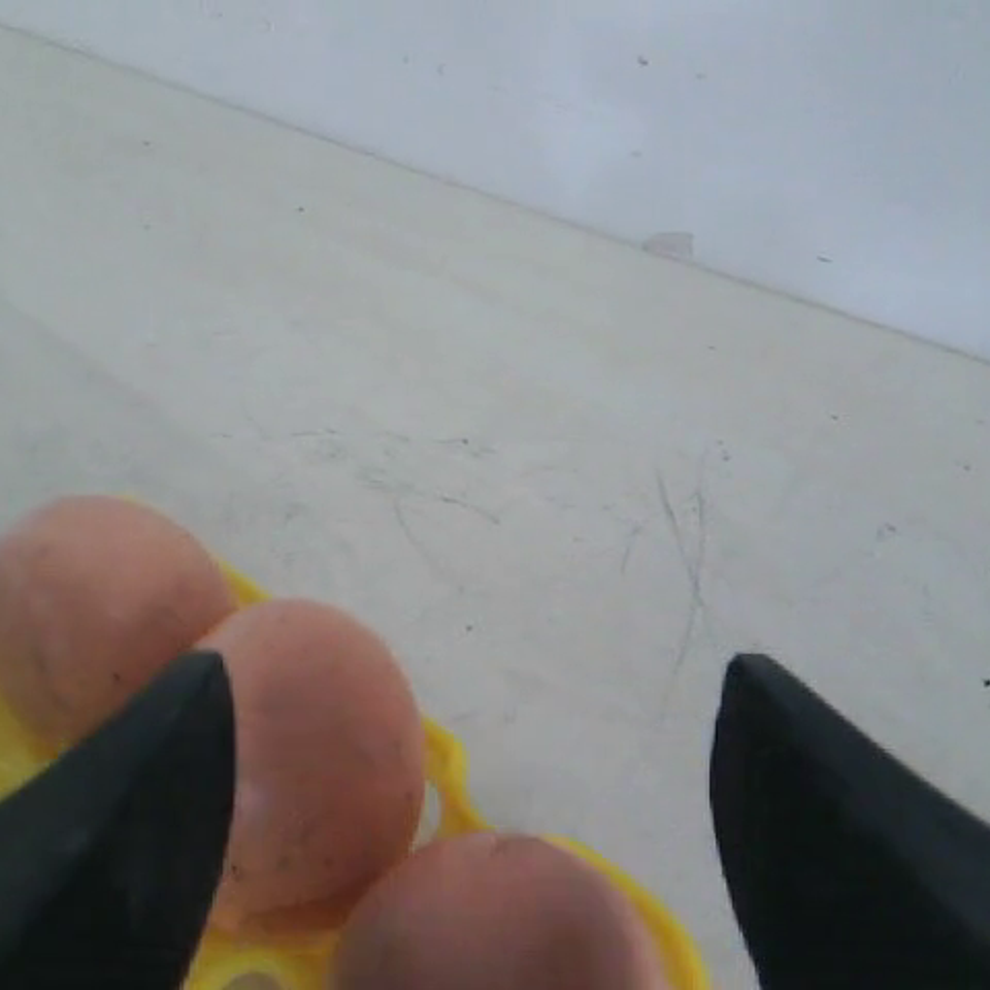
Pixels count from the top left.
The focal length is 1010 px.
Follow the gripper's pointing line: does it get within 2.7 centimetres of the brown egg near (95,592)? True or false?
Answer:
false
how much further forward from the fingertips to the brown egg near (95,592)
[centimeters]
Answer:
5.5 centimetres
